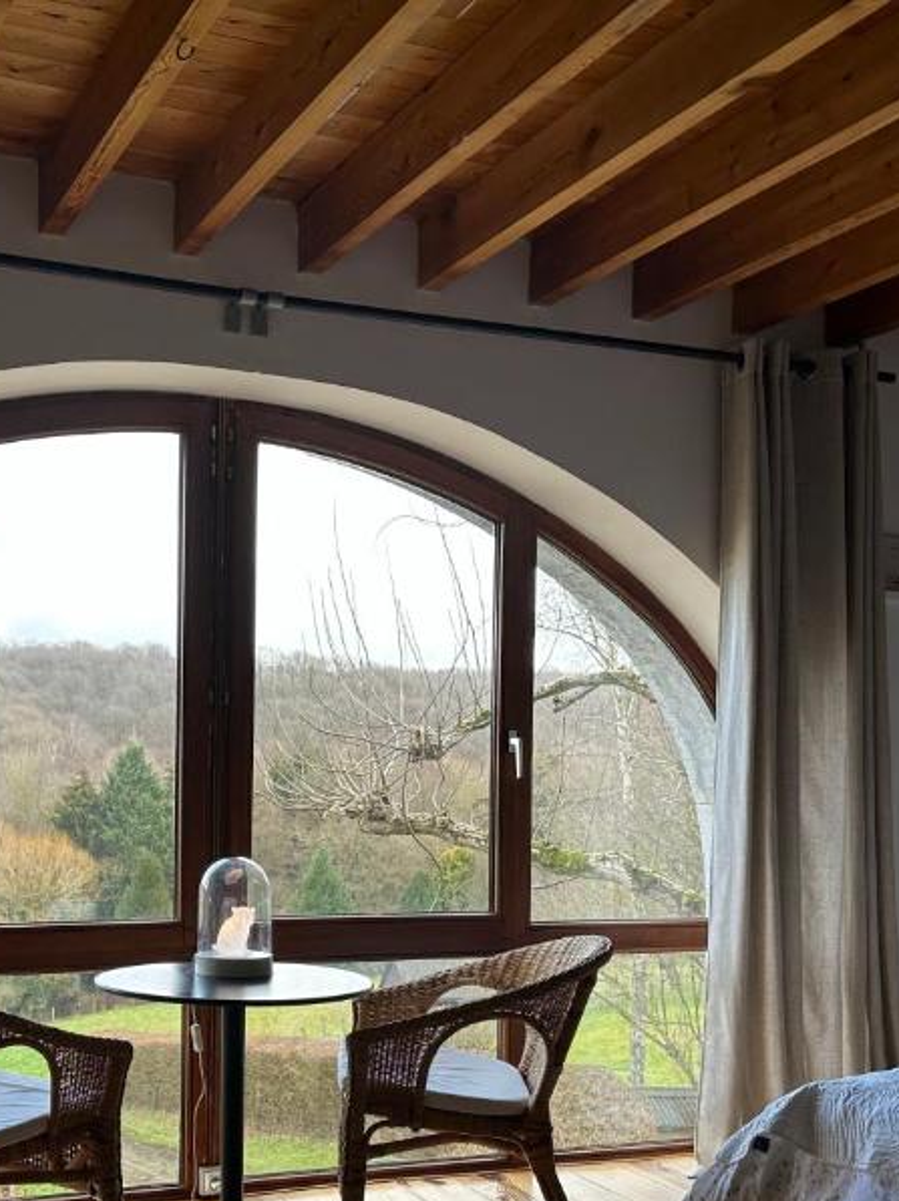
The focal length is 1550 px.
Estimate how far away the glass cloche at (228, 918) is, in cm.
346.1
